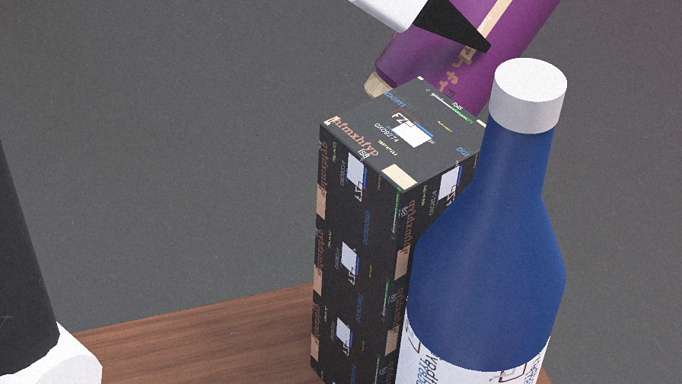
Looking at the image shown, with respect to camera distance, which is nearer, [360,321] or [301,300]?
[360,321]

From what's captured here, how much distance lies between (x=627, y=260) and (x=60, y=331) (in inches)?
54.92

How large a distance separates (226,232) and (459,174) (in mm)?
1279

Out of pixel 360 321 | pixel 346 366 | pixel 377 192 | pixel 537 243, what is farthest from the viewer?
pixel 346 366

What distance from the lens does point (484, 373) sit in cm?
48.4

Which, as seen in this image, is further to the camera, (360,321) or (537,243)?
(360,321)

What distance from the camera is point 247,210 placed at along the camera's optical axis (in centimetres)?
179.5

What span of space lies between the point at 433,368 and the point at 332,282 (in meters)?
0.107

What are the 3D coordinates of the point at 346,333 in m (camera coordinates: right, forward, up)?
(0.003, 0.595, -0.086)

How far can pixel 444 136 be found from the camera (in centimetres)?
51.1

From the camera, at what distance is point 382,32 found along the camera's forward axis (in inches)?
87.78

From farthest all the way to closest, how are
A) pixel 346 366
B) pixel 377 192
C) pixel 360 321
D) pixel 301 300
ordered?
pixel 301 300
pixel 346 366
pixel 360 321
pixel 377 192

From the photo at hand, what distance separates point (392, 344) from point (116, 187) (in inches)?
52.54

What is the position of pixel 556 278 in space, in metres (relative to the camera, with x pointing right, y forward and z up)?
(0.103, 0.467, -0.041)

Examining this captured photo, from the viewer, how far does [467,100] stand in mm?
681

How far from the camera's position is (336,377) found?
0.634 metres

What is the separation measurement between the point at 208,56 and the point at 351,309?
162.6 cm

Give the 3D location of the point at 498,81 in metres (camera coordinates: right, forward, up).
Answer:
(0.065, 0.404, 0.045)

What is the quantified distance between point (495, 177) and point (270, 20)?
73.58 inches

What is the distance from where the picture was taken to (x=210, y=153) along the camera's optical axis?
190.4 cm

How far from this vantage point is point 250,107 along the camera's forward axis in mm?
2011

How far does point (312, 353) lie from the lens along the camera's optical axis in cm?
64.9

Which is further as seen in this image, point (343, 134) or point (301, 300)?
point (301, 300)
